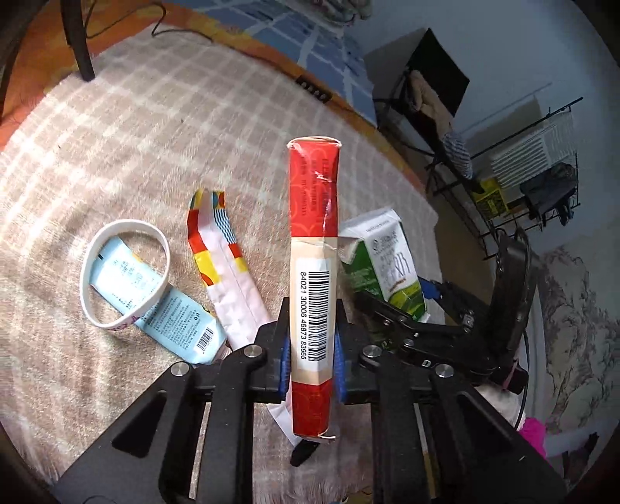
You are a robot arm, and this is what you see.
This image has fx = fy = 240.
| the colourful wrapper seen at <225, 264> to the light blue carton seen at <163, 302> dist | 5.0cm |
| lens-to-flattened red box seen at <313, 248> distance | 7.7cm |
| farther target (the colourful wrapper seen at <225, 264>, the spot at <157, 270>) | the colourful wrapper seen at <225, 264> |
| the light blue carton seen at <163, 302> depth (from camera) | 11.6cm |
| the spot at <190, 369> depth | 6.4cm |
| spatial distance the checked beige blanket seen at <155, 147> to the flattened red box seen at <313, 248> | 15.3cm |
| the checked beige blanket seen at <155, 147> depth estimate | 14.0cm |
